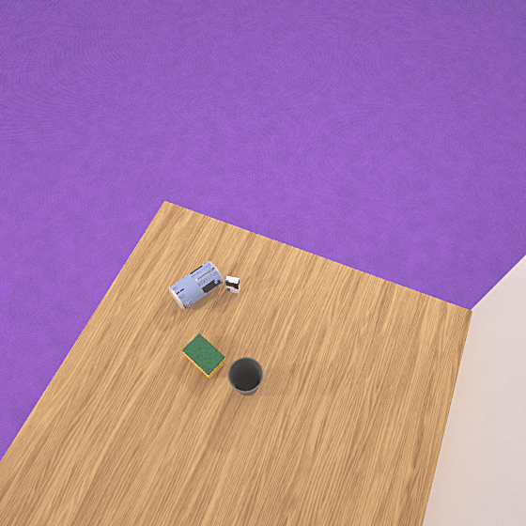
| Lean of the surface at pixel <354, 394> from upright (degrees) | 90 |
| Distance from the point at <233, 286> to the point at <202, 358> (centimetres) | 19 |
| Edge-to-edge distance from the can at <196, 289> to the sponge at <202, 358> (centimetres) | 8 |
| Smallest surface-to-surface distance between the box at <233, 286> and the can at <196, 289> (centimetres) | 1 |
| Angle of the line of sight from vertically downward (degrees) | 28 |
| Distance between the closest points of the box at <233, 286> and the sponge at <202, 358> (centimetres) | 14 |
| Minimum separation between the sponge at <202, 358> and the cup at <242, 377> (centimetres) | 4 |
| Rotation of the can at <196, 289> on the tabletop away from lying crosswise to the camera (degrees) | 39 |
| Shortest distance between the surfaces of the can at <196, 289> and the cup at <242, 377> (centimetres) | 20 |
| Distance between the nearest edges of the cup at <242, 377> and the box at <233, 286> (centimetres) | 19 |
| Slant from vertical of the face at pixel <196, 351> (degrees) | 90 |
